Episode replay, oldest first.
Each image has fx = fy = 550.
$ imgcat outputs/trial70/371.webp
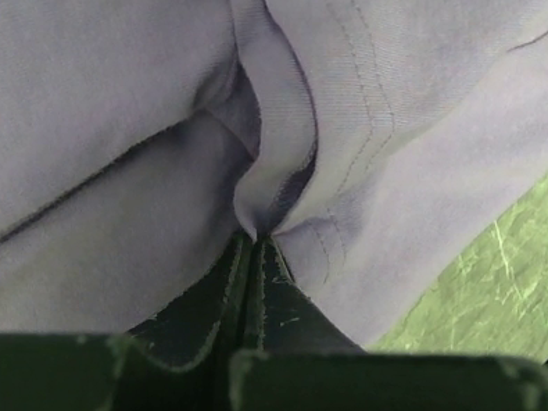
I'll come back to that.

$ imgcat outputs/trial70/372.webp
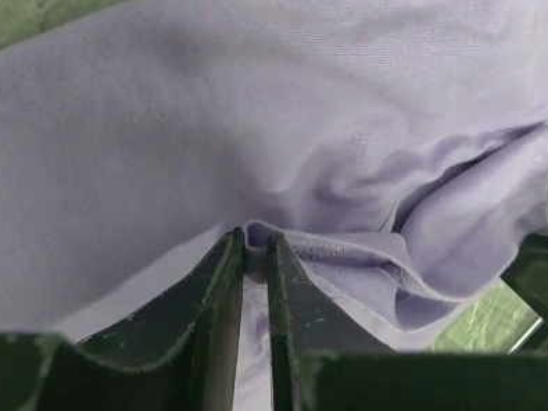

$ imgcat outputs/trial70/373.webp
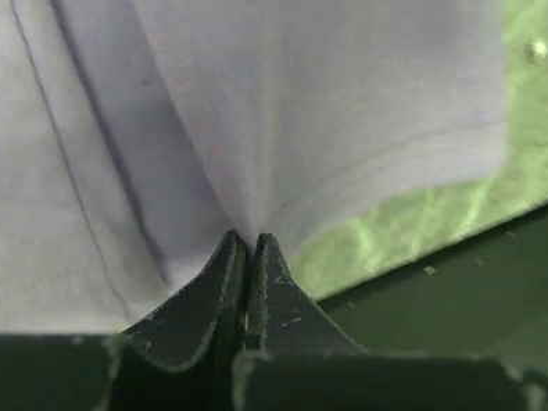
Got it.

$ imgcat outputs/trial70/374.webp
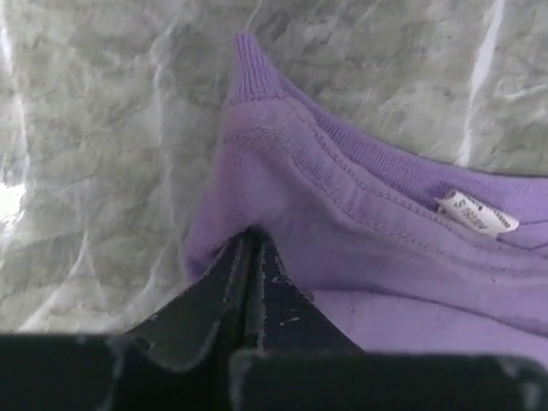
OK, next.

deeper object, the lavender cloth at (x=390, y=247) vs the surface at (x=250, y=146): lavender cloth at (x=390, y=247)
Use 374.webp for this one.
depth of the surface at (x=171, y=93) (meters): 0.135
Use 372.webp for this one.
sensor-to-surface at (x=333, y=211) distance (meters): 0.201
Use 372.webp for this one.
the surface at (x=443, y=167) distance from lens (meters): 0.224
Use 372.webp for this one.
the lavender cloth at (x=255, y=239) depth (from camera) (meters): 0.177
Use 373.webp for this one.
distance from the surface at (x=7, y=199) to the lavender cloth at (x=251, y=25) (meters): 0.080
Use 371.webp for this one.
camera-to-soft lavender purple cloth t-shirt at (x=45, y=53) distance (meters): 0.110
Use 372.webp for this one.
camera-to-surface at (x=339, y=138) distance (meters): 0.185
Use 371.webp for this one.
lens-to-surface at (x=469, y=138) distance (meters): 0.189
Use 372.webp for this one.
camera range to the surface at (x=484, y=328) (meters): 0.361
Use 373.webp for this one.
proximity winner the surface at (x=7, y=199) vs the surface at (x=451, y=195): surface at (x=7, y=199)
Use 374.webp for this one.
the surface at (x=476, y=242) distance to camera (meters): 0.170
